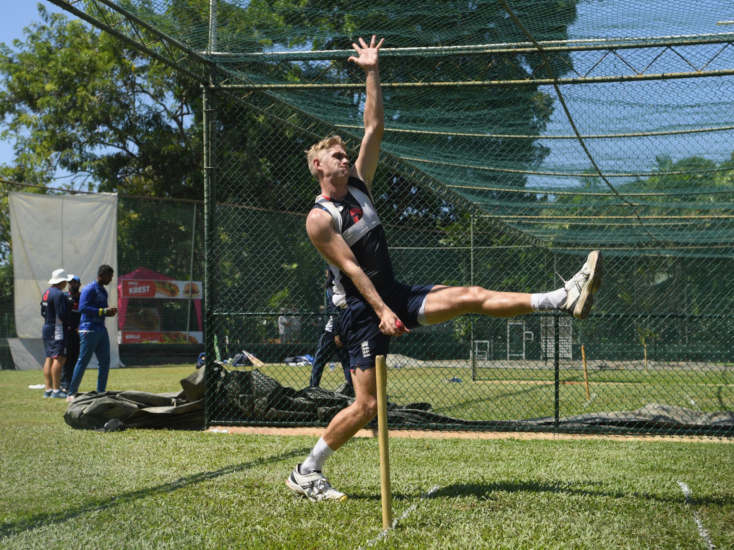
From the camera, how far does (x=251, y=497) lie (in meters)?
3.96

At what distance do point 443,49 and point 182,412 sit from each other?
432cm

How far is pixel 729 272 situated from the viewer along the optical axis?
17.9 meters

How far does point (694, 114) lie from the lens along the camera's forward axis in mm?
7282

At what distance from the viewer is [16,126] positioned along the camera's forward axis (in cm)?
2530

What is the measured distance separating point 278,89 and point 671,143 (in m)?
4.79

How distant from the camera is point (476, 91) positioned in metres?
7.10

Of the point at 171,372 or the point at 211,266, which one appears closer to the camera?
the point at 211,266

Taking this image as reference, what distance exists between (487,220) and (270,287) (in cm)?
515

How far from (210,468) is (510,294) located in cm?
249

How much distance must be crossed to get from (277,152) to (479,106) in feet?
32.3

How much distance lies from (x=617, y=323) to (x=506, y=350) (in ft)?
11.9

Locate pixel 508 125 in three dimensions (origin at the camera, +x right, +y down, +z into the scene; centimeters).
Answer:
(164, -174, 803)

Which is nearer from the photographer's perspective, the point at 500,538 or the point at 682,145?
the point at 500,538

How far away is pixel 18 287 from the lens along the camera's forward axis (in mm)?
15612

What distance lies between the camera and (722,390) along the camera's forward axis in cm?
1124

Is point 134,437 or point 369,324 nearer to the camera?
point 369,324

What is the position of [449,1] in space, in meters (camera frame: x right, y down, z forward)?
(0.70, -2.32, 5.85)

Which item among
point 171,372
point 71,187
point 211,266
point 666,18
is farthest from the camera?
point 71,187

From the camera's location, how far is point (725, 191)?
9712 mm

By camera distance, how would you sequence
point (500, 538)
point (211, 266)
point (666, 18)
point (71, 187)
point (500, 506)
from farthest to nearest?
point (71, 187) > point (211, 266) > point (666, 18) > point (500, 506) > point (500, 538)

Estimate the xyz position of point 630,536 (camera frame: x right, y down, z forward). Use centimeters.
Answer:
(122, 121, 318)

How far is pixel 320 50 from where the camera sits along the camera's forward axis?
712 cm
